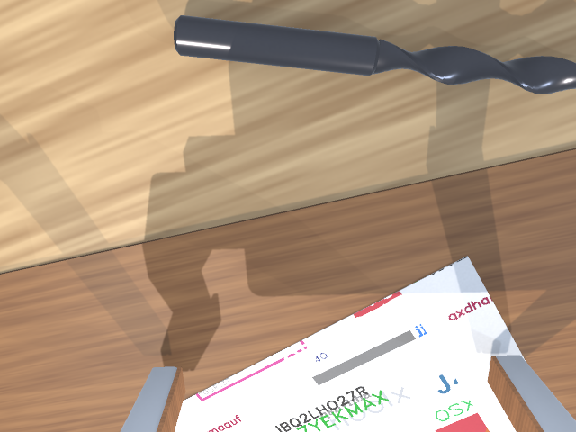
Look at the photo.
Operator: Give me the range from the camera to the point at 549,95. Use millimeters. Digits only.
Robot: 101
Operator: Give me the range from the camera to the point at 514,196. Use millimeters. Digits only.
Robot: 110
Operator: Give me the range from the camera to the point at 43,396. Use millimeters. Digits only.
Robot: 138
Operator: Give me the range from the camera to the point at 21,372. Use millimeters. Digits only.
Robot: 134
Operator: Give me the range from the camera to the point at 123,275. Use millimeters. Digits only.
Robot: 120
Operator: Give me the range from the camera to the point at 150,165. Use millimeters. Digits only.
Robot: 109
